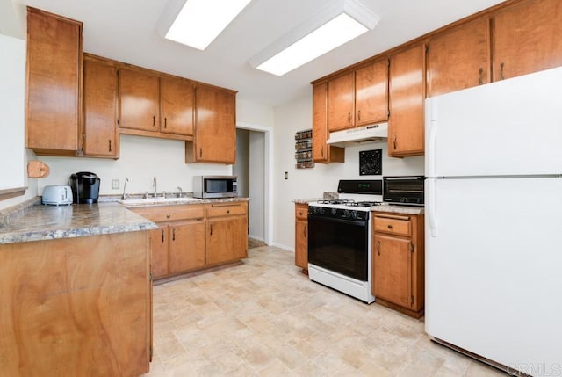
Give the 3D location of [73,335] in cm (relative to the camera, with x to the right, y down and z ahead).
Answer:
(-98, 69, 122)

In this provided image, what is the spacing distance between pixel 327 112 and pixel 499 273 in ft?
7.70

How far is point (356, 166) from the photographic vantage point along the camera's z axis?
3.30m

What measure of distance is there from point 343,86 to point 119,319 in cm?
299

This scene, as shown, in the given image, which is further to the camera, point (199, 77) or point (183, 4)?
point (199, 77)

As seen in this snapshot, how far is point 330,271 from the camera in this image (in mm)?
2762

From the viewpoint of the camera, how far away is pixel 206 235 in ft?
10.6

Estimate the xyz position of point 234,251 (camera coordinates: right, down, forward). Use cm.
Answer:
(-62, 85, 349)

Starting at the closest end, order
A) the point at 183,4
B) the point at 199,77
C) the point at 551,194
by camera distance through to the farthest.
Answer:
the point at 551,194, the point at 183,4, the point at 199,77

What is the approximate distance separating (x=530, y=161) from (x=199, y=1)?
2.29 metres

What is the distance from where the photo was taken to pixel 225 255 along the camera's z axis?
340 cm

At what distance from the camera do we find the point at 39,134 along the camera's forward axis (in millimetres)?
2070

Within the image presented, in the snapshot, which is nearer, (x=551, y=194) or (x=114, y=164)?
(x=551, y=194)

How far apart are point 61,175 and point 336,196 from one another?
323 centimetres

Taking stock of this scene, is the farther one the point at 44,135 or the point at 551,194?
the point at 44,135

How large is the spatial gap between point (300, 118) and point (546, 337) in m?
3.51

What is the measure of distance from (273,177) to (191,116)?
5.93 ft

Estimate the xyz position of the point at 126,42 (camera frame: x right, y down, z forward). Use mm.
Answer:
(-1490, -1402, 2492)

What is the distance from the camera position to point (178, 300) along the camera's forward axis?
2.50m

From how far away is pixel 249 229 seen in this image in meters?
5.40

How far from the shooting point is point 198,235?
10.4 feet

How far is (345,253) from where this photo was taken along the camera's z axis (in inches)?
103

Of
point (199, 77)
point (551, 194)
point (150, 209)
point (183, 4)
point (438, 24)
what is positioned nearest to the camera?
point (551, 194)
